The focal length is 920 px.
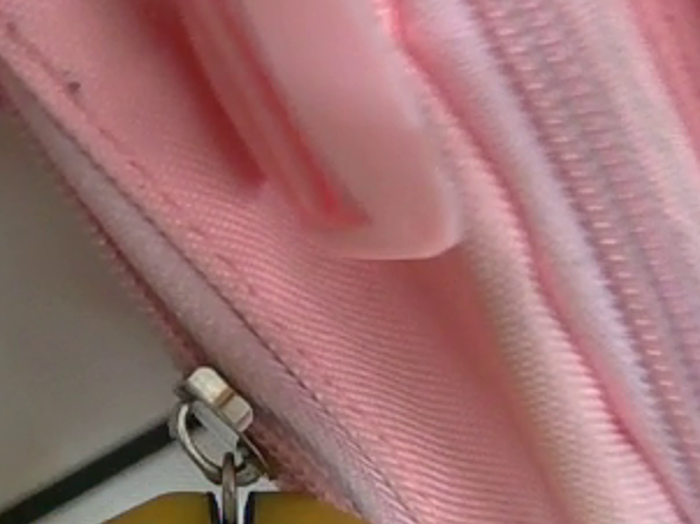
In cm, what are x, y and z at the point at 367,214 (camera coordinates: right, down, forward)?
(0.1, -0.4, 8.0)

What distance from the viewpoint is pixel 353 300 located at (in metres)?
0.088

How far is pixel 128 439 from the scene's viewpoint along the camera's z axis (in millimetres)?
118

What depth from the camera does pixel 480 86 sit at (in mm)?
76

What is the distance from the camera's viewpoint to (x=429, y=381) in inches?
3.68

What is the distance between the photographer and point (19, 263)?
0.369 feet

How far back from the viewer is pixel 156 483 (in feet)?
0.392

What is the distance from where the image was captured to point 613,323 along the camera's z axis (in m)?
0.088

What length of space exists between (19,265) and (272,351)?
4.6 centimetres

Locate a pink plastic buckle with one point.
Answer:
(307, 54)

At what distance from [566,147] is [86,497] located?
73 mm

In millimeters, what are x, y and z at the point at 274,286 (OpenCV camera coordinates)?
(-7, 2, 84)

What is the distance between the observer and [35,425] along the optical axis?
0.366 feet
